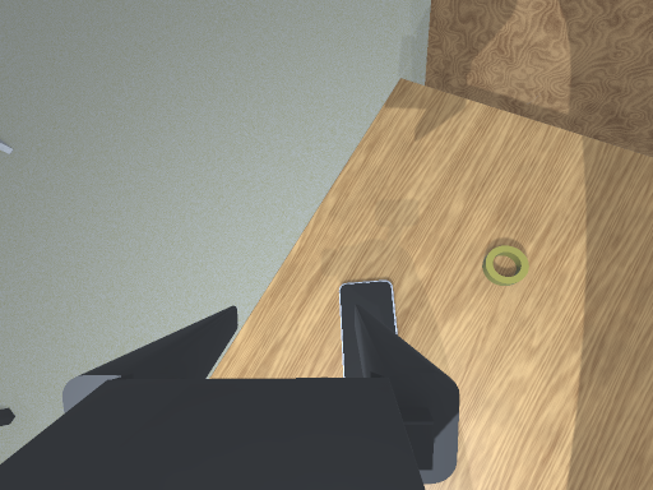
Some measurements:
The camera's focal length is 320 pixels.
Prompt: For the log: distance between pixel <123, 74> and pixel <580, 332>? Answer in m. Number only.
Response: 2.813

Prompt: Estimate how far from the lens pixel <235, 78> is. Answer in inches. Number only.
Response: 76.1

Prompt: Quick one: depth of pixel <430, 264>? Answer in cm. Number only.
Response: 43.5

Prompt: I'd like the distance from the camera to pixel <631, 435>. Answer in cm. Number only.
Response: 33.7

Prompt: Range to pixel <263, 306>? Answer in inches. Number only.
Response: 18.7

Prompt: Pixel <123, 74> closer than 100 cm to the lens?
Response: No.

